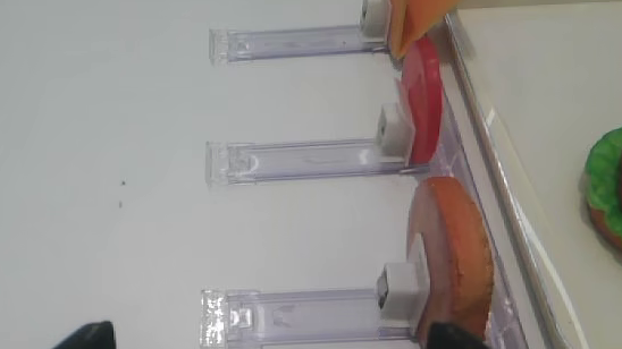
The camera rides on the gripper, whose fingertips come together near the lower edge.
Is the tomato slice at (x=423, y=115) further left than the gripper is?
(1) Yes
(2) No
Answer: (2) No
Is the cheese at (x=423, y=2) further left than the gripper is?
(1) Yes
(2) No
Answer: (2) No
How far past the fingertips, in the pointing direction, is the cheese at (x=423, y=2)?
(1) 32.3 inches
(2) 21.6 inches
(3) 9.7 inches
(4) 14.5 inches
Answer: (4) 14.5 inches
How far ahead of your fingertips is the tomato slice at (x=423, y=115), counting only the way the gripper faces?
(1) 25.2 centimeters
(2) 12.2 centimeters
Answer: (1) 25.2 centimeters
